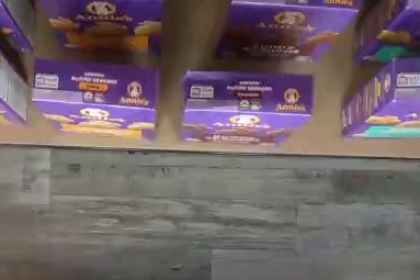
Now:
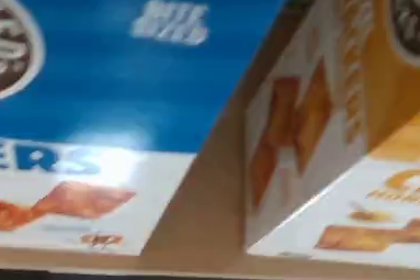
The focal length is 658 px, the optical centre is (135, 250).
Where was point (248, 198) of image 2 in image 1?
out of view
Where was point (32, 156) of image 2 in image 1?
out of view
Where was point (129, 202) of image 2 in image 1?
out of view
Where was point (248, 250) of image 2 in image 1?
out of view
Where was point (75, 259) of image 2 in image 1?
out of view
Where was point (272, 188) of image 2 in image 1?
out of view
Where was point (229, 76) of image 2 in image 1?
out of view
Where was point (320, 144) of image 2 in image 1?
out of view
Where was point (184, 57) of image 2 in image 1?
out of view
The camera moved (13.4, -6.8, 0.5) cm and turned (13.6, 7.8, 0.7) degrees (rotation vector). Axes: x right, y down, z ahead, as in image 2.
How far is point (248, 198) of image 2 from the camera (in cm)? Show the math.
In image 1: out of view, so can't triangulate
Depth by eye ≈ 31.9 cm
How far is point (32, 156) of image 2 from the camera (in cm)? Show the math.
In image 1: out of view, so can't triangulate
Depth by eye ≈ 19.2 cm
